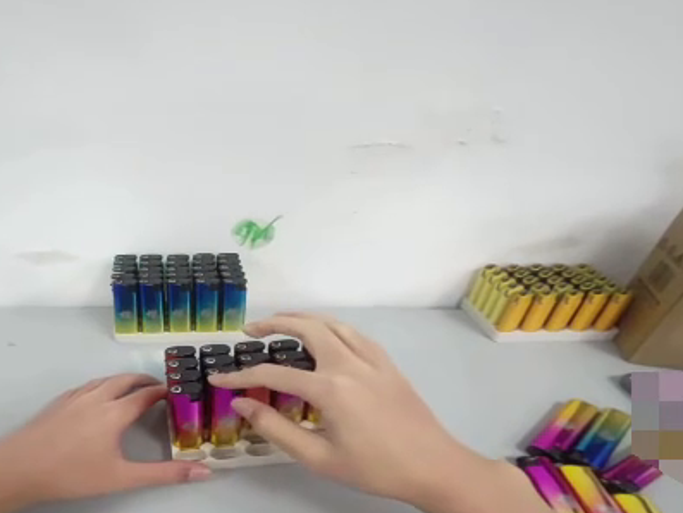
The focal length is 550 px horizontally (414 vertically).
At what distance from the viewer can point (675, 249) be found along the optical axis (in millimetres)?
526

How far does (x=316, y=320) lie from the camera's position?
0.310m

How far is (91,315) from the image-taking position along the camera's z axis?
0.481 meters

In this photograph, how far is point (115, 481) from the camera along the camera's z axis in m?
0.275

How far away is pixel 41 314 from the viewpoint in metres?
0.474

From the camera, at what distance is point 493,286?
1.797 feet

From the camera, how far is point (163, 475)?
0.296 m

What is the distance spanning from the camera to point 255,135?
0.470 m
